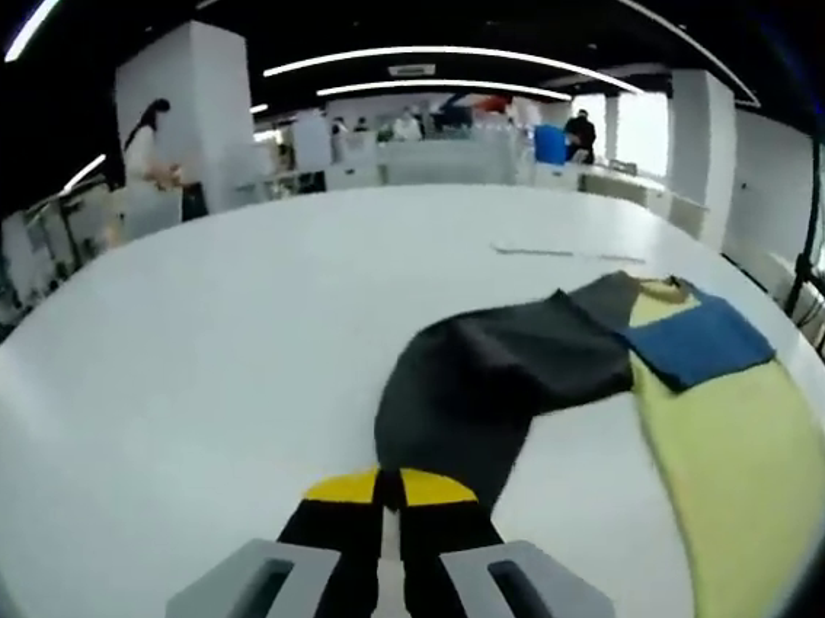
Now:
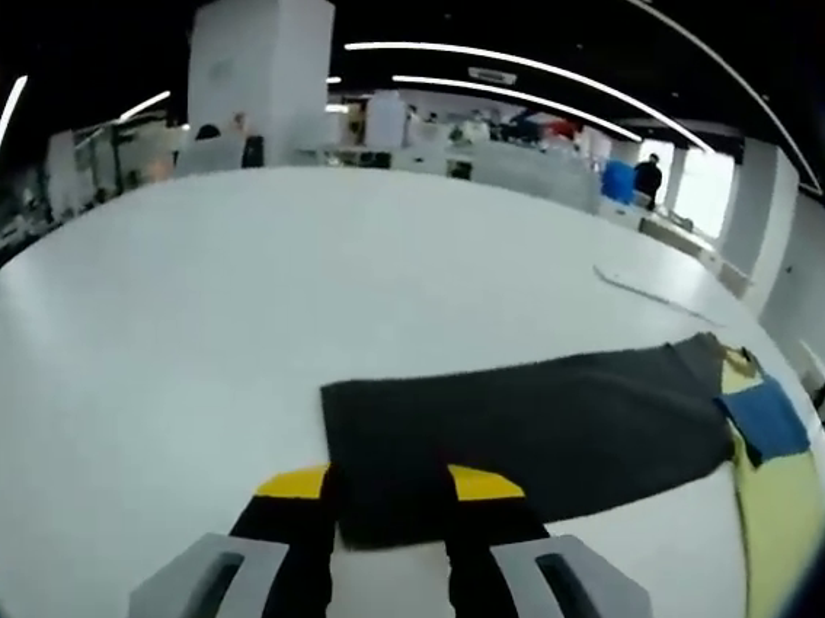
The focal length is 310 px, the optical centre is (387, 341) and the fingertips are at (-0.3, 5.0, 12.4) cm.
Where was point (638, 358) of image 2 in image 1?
[519, 314]
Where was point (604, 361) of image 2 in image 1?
[487, 324]
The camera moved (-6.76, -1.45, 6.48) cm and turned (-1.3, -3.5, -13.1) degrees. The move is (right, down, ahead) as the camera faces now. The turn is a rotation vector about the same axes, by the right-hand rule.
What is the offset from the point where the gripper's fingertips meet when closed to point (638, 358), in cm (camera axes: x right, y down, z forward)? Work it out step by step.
In image 1: (519, 314)
Lens distortion: too large to triangulate
Depth by eye ≈ 20.8 cm
Right of the camera ≈ 22.3 cm
Down from the camera ≈ 1.5 cm
Offset = (right, down, depth) − fingertips = (22.3, 1.5, 20.8) − (-0.3, 5.0, 12.4) = (22.6, -3.5, 8.4) cm
Between the fingers? no
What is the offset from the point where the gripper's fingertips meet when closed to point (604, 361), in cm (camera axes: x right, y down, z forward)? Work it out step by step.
In image 1: (487, 324)
Lens distortion: too large to triangulate
Depth by eye ≈ 20.4 cm
Right of the camera ≈ 17.5 cm
Down from the camera ≈ 1.6 cm
Offset = (right, down, depth) − fingertips = (17.5, 1.6, 20.4) − (-0.3, 5.0, 12.4) = (17.8, -3.4, 8.0) cm
Between the fingers? no
